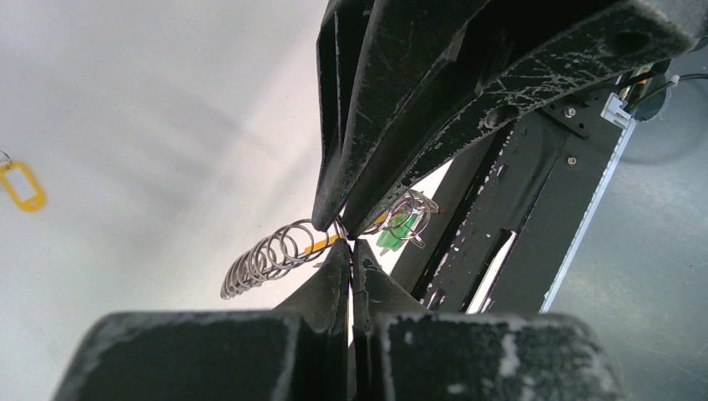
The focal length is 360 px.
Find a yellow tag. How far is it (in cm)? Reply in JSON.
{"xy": [18, 180], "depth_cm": 32.2}
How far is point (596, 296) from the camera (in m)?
0.390
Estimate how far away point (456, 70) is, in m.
0.099
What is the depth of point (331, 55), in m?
0.138
